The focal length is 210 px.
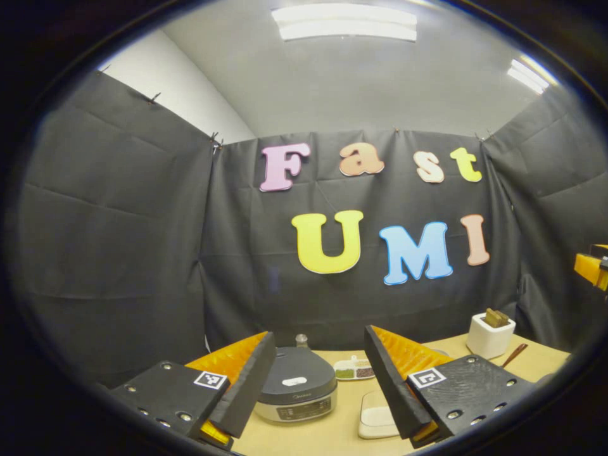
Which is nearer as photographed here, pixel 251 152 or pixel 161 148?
pixel 161 148

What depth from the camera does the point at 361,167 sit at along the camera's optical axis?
1104mm

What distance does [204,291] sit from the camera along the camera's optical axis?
3.374 ft

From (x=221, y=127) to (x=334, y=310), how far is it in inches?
102.94

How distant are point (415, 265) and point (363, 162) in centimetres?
72.5

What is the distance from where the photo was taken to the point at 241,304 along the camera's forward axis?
98.9cm

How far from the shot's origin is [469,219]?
880mm

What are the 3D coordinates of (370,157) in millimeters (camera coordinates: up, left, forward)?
(488, -393, 1108)

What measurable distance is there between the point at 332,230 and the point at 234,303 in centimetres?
69.4

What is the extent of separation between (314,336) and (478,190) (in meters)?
1.38

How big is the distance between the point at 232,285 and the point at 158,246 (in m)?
0.47

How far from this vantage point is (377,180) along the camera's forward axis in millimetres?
1048

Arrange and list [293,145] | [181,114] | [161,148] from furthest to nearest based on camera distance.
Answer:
[181,114] > [293,145] > [161,148]

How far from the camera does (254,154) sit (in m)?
1.27

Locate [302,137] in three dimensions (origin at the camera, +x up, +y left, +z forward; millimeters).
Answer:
(710, 21, 1266)

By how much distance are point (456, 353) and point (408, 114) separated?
9.990 ft

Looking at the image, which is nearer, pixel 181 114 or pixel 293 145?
pixel 293 145

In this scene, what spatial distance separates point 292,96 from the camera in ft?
7.25

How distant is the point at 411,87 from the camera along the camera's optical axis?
165.7 cm

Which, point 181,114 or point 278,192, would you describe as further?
point 181,114

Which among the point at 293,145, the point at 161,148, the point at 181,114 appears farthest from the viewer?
the point at 181,114

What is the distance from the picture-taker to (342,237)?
1.00 meters

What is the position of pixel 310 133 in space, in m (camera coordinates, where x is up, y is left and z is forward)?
(0.746, -0.035, 1.266)
